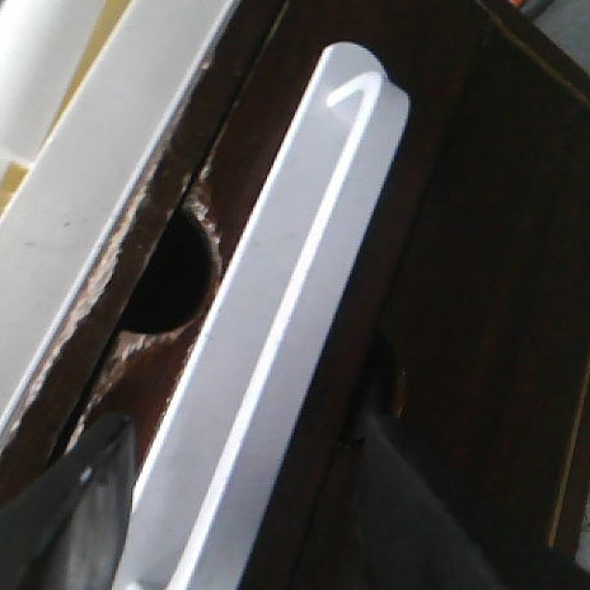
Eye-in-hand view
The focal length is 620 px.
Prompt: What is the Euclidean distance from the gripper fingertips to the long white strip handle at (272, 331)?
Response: About 44 mm.

